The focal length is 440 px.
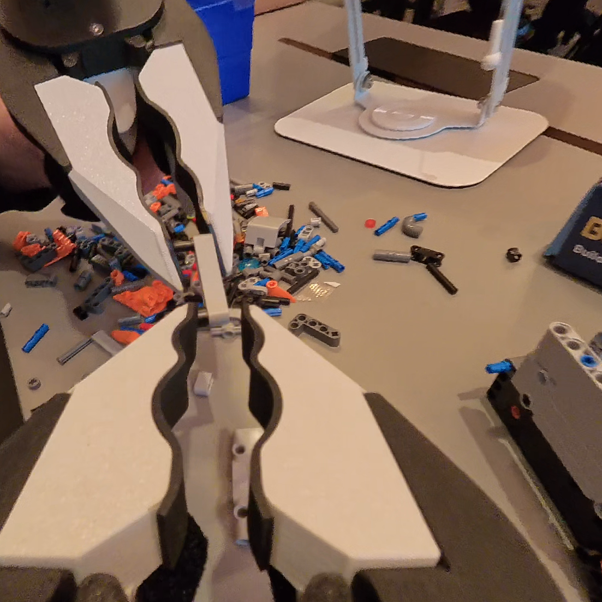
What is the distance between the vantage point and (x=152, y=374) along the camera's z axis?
9.3 cm

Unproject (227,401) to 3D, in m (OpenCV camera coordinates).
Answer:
(-0.044, 0.058, 0.242)

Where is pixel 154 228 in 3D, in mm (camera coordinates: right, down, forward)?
(-60, -28, 169)

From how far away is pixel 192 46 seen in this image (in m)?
0.200

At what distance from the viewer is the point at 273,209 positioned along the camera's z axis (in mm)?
392

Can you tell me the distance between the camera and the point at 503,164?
1.426 ft

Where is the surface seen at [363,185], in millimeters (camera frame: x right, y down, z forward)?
(47, -98, 417)

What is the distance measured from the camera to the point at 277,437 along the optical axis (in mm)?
82

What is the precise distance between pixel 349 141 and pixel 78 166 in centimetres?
34.7

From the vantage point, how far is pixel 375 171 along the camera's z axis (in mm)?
436

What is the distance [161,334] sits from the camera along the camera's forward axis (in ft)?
0.355

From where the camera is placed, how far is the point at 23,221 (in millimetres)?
378

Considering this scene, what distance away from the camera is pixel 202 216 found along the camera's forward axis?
179 millimetres
